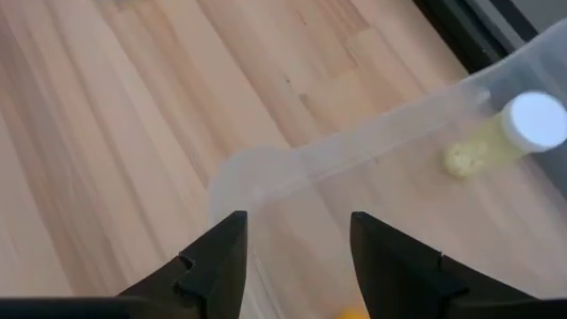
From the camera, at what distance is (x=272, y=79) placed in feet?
0.727

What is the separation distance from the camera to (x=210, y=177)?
20.2 centimetres

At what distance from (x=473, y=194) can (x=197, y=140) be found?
6.70 inches

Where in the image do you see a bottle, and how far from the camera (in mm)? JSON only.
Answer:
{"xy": [513, 131], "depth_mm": 156}

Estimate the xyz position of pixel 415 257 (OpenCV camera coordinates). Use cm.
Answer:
(2.8, 2.1, 7.4)

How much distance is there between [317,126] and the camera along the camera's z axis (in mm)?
216

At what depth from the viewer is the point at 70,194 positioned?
193mm

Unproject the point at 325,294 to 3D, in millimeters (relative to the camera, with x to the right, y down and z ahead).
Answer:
(23, 75, 189)

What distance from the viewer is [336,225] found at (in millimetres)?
200

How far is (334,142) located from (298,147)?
0.022m

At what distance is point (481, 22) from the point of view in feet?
0.727

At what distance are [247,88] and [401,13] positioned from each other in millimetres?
120

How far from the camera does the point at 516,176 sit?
21.7 cm

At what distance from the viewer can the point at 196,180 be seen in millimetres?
201

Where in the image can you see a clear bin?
[359,146]

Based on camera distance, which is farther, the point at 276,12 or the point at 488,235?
the point at 276,12

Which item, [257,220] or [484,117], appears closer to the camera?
[257,220]

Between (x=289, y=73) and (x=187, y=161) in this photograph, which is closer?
(x=187, y=161)
